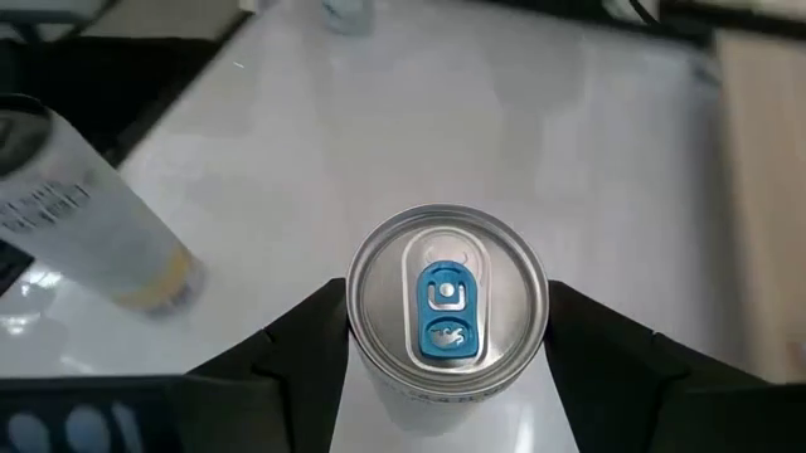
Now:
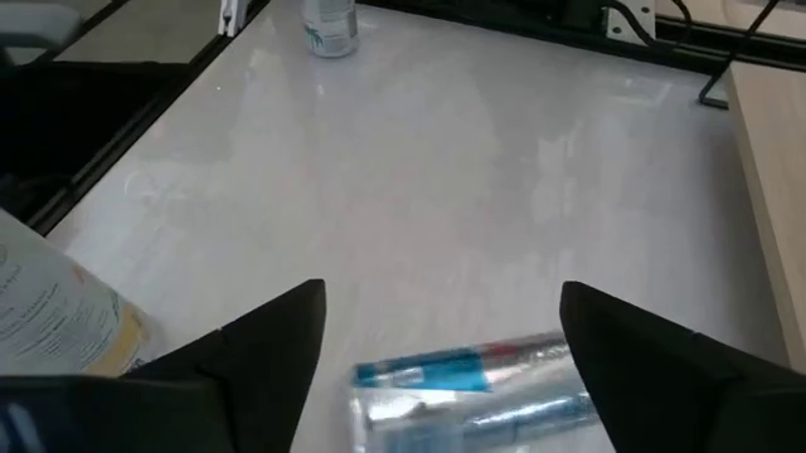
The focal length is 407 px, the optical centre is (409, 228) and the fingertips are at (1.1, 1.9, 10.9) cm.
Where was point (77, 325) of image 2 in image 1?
[144, 248]
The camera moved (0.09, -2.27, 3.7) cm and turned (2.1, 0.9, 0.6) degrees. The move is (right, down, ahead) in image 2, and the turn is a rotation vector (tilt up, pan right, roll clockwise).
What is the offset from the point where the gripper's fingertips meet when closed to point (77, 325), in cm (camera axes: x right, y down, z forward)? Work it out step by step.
Match in image 1: (144, 248)
Lens distortion: small
With the camera's turn undone = (144, 248) rotated by (-2.1, -0.9, -0.6) degrees = (134, 266)
Parallax in y = 266 - 325 = -59 px
Pixels from centre = 266 - 228 = 38 px
Depth = (focal length * move down - pixels from centre * move ahead) / parallax = (407 * (-2.27) - 38 * 3.7) / (-59) = (-923.89 - 140.6) / (-59) = -1064.49 / (-59) = 18.0 cm
Right of the camera: about -14.9 cm
Down from the camera: about 4.4 cm
Offset = (right, down, depth) - fingertips = (-14.9, 4.4, 18.0) - (1.1, 1.9, 10.9) = (-16.0, 2.5, 7.1) cm
Would closing now pinch that exact spot? no
